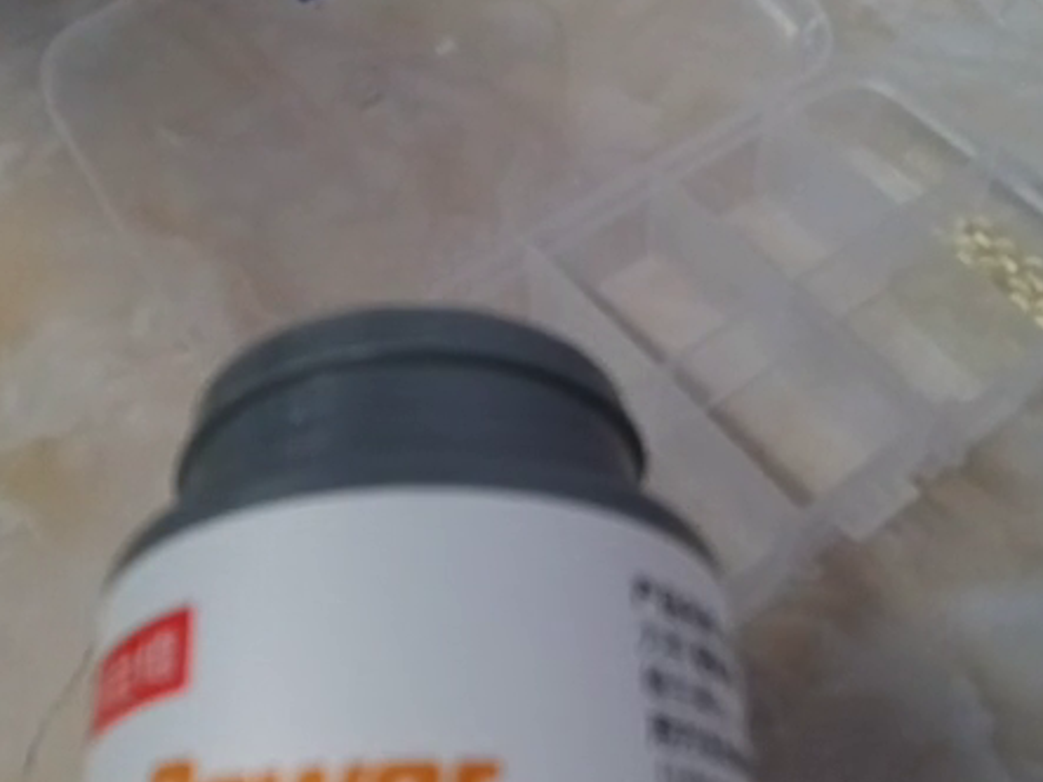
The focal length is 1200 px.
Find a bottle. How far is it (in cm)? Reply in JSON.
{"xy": [420, 766], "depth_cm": 6.7}
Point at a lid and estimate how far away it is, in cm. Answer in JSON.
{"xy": [568, 118], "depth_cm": 22.4}
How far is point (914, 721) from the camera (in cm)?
15.5
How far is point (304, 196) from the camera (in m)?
0.22
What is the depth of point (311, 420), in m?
0.09
